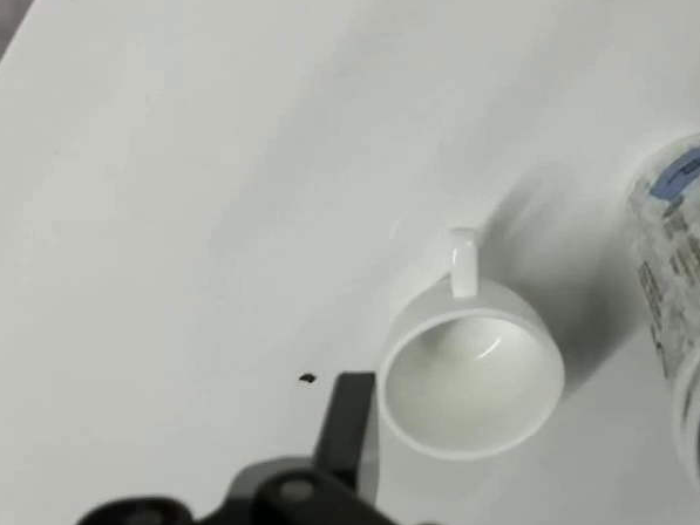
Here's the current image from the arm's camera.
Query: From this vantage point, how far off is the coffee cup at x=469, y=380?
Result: 0.32 meters.
